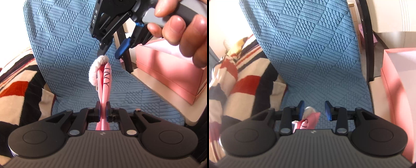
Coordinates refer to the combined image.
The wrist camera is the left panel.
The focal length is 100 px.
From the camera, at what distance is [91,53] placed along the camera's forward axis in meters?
0.434

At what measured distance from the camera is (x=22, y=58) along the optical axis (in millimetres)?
693

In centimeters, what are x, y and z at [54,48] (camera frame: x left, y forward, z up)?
(21.4, 37.0, 15.3)

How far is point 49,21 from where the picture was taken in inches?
12.39

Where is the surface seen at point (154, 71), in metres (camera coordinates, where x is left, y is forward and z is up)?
(-0.231, 0.389, 0.053)

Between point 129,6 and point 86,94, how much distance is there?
1.250 ft

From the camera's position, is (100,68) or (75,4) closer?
(100,68)

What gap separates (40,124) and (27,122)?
0.248m

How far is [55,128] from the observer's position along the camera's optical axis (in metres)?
0.060

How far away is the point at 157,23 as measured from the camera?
8.2cm

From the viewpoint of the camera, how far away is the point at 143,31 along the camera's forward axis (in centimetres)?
14.1

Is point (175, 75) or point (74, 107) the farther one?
point (74, 107)

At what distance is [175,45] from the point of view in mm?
72

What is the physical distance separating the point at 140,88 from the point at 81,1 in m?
0.474

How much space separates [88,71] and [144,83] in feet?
0.874

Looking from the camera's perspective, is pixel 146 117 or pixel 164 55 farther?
pixel 164 55

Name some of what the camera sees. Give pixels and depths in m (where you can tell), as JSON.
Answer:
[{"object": "pink box", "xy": [168, 75], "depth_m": 0.309}, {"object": "striped blanket", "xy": [19, 93], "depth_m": 0.236}, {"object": "fluffy white ring", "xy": [95, 72]}, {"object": "blue textured cover", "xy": [62, 51], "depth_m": 0.387}, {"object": "pink band", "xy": [105, 90]}]

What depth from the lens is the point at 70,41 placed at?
1.246ft
